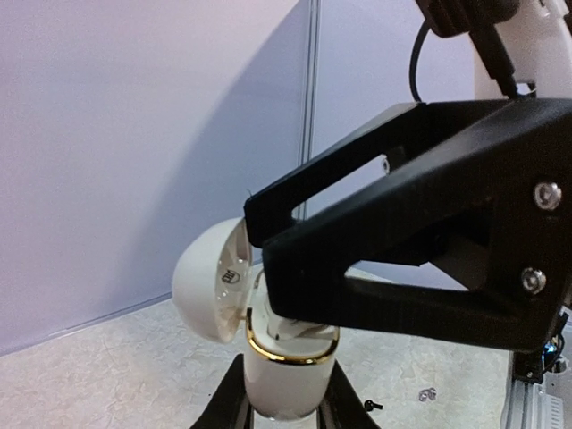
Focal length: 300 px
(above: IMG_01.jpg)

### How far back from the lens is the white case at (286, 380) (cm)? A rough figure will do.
About 6 centimetres

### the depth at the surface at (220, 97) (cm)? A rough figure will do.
About 70 centimetres

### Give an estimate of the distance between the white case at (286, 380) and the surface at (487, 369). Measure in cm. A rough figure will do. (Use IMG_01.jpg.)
About 60 centimetres

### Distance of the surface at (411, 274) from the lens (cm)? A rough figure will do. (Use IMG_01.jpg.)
About 81 centimetres

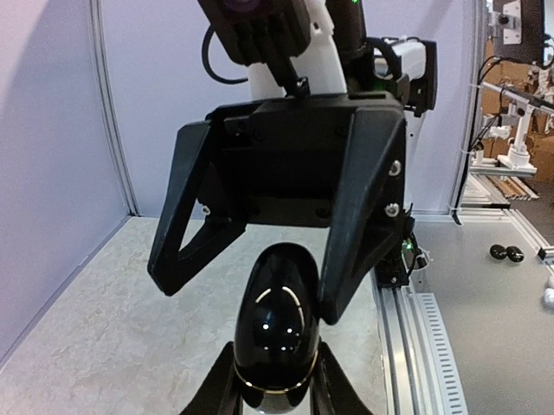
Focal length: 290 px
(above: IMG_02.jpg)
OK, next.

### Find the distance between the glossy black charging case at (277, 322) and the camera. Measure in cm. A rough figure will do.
About 7 centimetres

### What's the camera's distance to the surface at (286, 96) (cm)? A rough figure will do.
About 14 centimetres

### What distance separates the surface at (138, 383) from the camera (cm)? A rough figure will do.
About 38 centimetres

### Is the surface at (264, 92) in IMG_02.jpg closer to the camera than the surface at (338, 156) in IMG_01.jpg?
Nope

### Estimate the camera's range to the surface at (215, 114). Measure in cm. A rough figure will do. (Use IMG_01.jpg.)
About 70 centimetres

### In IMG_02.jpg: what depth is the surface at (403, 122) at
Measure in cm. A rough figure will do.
About 10 centimetres

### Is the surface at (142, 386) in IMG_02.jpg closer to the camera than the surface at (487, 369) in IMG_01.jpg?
Yep

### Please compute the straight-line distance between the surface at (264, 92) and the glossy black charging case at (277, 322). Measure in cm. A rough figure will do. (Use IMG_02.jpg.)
About 12 centimetres

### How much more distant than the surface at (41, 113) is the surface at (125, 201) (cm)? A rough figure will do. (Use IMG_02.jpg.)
About 38 centimetres

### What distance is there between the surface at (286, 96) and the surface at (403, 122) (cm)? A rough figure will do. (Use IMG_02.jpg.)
About 6 centimetres

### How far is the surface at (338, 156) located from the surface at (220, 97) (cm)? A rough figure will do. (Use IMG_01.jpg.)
About 68 centimetres

